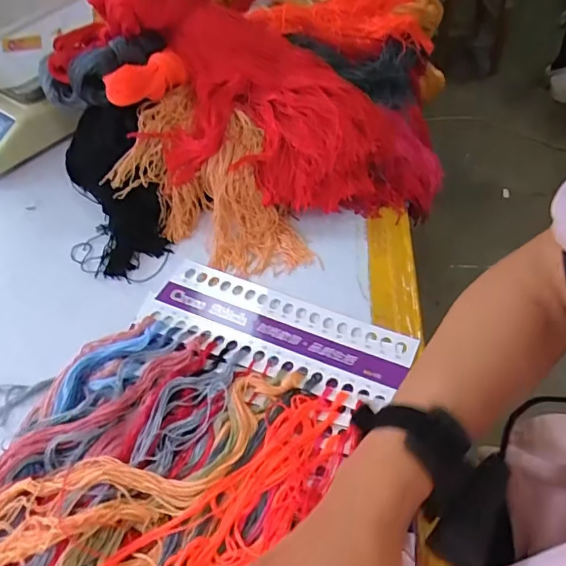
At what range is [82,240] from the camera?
54.2 centimetres

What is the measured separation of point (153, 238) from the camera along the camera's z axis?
523 mm

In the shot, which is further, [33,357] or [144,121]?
[144,121]

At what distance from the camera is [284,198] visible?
1.666 feet

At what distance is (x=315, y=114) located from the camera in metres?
0.515

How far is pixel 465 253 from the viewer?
1.568m

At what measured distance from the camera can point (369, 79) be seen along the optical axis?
596 millimetres

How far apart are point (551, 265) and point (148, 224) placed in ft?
1.269

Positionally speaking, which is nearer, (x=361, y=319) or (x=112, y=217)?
(x=361, y=319)

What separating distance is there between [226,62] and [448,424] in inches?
17.67

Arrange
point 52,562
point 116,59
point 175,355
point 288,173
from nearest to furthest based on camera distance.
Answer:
point 52,562 < point 175,355 < point 288,173 < point 116,59

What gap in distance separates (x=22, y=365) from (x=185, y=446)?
185 millimetres

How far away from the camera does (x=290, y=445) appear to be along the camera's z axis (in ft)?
1.173

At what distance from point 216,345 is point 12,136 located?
0.404m

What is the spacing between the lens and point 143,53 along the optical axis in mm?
569

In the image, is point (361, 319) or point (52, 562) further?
point (361, 319)

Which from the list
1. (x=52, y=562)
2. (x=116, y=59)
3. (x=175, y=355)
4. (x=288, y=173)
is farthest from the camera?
(x=116, y=59)

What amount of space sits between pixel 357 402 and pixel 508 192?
1.308 metres

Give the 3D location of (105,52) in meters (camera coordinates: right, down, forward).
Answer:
(-0.196, -0.257, 0.556)

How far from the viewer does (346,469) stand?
0.293 metres

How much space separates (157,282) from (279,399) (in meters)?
0.183

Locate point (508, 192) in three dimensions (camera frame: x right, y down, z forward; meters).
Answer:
(0.692, -0.278, 1.467)

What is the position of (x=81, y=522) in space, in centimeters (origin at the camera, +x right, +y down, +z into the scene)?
(-12.9, 15.4, 32.4)
